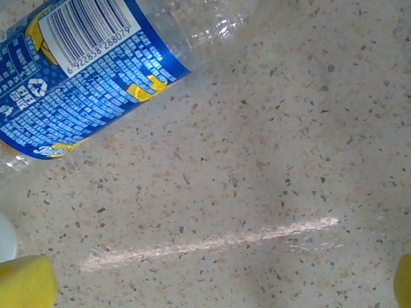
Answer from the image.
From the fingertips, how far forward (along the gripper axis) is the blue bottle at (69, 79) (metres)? 0.06 metres
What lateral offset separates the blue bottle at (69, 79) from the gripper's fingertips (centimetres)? left by 6 centimetres
